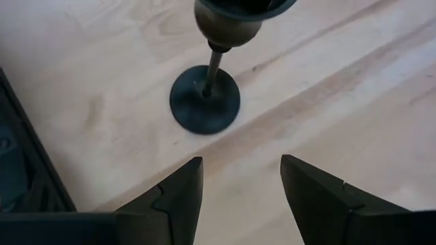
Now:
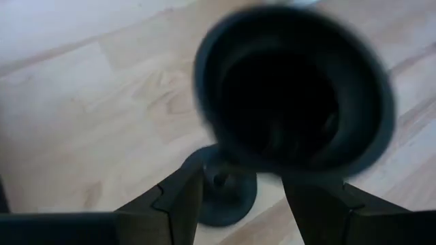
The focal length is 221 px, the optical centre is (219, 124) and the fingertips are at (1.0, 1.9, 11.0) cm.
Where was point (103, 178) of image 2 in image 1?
[105, 90]
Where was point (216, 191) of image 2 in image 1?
[204, 99]
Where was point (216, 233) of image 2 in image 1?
[202, 139]
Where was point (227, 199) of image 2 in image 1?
[213, 107]
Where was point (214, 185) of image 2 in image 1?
[202, 97]
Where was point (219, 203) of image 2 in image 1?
[205, 110]
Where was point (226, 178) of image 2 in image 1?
[212, 89]
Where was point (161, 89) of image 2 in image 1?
[154, 10]
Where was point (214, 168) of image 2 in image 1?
[202, 81]
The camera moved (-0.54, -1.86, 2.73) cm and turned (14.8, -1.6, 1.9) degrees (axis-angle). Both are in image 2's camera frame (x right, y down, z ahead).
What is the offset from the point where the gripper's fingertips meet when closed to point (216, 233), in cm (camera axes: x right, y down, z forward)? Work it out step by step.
Match in image 1: (202, 139)
Lens distortion: small
Corrected for the turn = (202, 139) rotated by (-14.8, 1.6, -1.9) degrees = (209, 199)
Parallax in y = 199 - 233 = -34 px
Pixels from centre = 199 - 124 = 75 px
Depth = (focal length × move down - pixels from centre × move ahead) / parallax = (221 × (-1.86) - 75 × 2.73) / (-34) = (-411.06 - 204.75) / (-34) = -615.81 / (-34) = 18.1 cm
Right of the camera = (x - centre x) × depth / focal length = (216 - 219) × 18.1 / 221 = -0.2 cm
Down from the camera = (y - centre y) × depth / focal length = (233 - 124) × 18.1 / 221 = 8.9 cm
From the fingertips = (right, down, depth) - fingertips = (-0.2, 8.9, 18.1) - (1.0, 1.9, 11.0) = (-1.2, 7.0, 7.1) cm
Would the fingertips close on that exact spot? no
